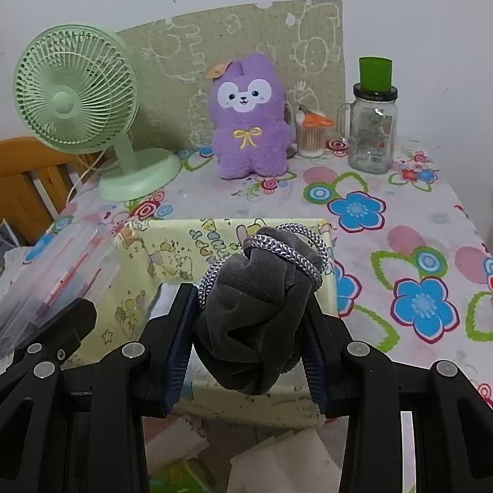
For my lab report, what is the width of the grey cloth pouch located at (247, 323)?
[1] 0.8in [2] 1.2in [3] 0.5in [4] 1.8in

2

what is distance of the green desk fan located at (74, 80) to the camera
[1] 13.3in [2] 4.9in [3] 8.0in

1

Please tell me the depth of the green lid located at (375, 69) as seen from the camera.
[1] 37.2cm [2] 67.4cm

1

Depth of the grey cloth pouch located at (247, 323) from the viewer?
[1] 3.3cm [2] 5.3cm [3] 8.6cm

3

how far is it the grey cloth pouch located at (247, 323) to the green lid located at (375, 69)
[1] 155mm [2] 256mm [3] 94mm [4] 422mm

4

